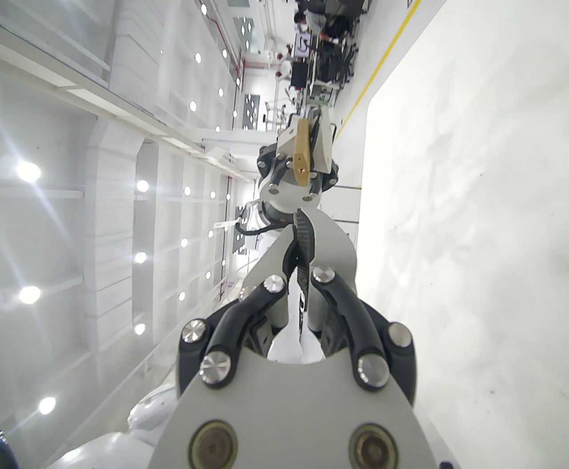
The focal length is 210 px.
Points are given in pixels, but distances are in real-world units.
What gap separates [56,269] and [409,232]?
13.206 feet

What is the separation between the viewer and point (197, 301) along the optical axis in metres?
5.765

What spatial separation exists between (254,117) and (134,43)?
3690 millimetres

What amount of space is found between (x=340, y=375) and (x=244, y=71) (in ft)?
26.278

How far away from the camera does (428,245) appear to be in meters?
0.309

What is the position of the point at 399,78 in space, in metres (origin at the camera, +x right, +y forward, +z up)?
(0.240, 0.426, 0.305)

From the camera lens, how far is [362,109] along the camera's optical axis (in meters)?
2.996

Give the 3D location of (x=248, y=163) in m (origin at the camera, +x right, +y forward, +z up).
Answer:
(-1.138, 6.686, 1.920)

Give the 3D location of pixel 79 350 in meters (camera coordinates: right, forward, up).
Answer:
(-3.080, 2.879, -1.903)

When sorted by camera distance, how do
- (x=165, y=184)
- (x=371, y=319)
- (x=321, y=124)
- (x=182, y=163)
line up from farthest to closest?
1. (x=182, y=163)
2. (x=165, y=184)
3. (x=321, y=124)
4. (x=371, y=319)

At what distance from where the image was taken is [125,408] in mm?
3540

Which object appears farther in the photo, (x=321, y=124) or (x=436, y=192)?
(x=436, y=192)

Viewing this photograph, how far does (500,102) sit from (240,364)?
31.6 centimetres

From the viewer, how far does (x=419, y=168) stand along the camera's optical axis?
1.133ft

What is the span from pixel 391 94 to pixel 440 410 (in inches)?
22.58

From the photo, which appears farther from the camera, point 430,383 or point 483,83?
point 430,383

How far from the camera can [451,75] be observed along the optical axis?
27.2 cm

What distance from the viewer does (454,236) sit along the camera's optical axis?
0.256m

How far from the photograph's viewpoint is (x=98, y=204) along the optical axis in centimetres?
301.6

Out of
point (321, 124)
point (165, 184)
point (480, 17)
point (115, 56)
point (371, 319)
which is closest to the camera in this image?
point (371, 319)

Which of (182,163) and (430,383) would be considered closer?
(430,383)

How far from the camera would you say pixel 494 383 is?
0.178m

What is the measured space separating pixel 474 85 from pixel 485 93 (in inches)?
0.94
